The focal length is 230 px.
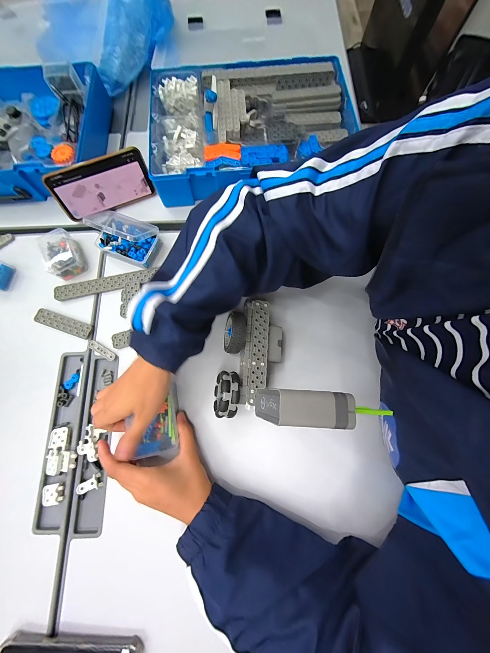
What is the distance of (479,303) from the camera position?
0.163m

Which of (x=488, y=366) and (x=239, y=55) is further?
(x=239, y=55)

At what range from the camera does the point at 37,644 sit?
0.896 feet

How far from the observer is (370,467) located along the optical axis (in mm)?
334

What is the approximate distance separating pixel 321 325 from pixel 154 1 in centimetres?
75.6

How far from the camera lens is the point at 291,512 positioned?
0.317 metres

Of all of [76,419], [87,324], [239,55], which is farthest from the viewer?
[239,55]

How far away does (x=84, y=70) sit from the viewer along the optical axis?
45.1 cm

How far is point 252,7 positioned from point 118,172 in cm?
62.2

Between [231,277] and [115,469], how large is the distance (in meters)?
0.261

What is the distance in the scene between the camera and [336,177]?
0.223 metres

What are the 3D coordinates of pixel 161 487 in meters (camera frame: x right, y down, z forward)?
(-0.097, 0.187, 0.272)

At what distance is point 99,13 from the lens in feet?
1.657

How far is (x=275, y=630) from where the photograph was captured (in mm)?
243

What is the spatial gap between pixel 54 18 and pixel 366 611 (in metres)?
1.169

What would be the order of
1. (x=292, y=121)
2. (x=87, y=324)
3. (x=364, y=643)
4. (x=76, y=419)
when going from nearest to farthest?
(x=364, y=643)
(x=76, y=419)
(x=87, y=324)
(x=292, y=121)

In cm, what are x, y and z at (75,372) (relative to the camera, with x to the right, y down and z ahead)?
(-26.8, 7.3, 37.0)

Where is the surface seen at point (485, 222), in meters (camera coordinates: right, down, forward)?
(0.147, -0.063, 0.143)

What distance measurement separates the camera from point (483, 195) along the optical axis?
13.6cm

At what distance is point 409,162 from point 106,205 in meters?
0.469

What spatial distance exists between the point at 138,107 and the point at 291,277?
2.143 ft

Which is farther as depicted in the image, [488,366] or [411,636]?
[411,636]

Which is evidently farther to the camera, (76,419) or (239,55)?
(239,55)
